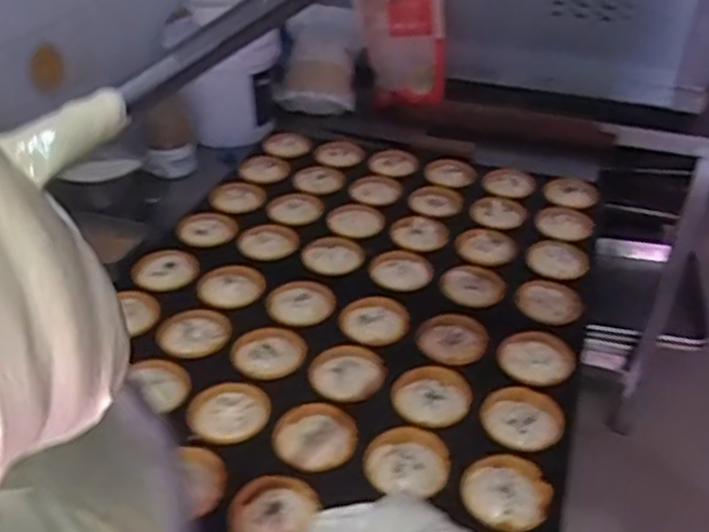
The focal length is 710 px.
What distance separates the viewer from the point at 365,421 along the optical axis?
76.7 centimetres

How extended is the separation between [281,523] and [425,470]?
15.0 cm

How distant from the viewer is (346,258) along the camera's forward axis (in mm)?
1028

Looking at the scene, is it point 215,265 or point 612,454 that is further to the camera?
point 612,454

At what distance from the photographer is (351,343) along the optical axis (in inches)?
34.74

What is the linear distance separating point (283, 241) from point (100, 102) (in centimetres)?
83.0

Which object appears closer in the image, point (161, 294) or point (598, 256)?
point (161, 294)

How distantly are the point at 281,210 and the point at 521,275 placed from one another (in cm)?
38.6

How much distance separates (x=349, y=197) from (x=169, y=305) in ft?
1.219

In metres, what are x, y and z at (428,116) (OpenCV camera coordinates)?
(0.163, -0.329, 1.562)

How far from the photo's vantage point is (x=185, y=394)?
2.648 ft

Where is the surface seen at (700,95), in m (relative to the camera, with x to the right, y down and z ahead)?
(0.738, -0.363, 1.516)

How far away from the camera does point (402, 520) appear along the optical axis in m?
0.449

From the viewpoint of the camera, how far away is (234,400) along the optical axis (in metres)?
0.783

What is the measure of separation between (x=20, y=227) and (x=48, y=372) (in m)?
0.032

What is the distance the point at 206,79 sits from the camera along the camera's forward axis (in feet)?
4.459

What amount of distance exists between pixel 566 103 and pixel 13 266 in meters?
1.607

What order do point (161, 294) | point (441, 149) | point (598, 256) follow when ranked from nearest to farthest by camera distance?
1. point (161, 294)
2. point (441, 149)
3. point (598, 256)

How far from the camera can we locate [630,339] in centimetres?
182.8

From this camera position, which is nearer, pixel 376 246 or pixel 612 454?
pixel 376 246

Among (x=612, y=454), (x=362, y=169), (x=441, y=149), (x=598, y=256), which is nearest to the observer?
(x=362, y=169)

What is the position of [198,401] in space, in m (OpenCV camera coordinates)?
(-0.174, 0.152, 0.797)

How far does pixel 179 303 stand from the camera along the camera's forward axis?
3.106 ft
